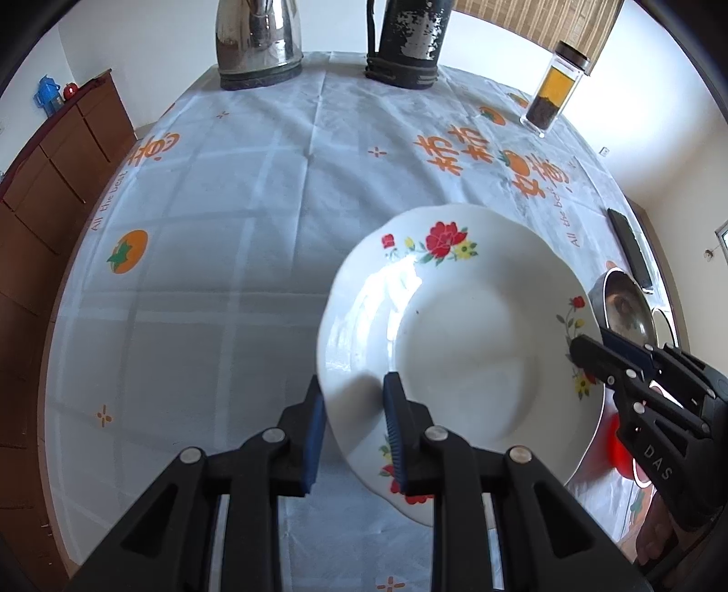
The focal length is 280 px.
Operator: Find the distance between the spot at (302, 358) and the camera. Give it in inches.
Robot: 7.6 inches
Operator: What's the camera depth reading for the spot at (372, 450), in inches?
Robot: 4.1 inches
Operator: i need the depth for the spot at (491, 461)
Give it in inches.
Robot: 2.7 inches
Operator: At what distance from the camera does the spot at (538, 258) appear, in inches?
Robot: 5.9 inches
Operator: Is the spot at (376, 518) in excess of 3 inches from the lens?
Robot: Yes
